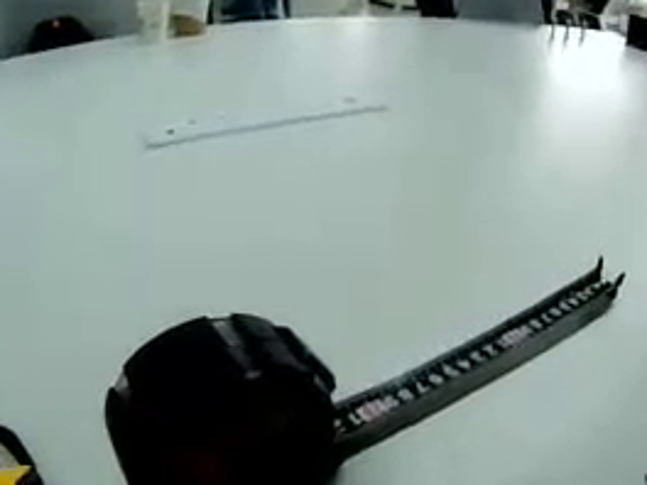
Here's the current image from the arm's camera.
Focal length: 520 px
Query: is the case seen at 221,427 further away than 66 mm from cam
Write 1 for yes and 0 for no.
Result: 1
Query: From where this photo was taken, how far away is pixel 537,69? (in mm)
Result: 931 mm.
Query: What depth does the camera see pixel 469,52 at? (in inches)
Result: 39.1 in.
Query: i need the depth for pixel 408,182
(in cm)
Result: 46.5 cm.
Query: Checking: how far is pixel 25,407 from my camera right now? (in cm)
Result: 23.2 cm.
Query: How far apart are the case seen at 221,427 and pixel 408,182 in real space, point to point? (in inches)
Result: 13.8 in.
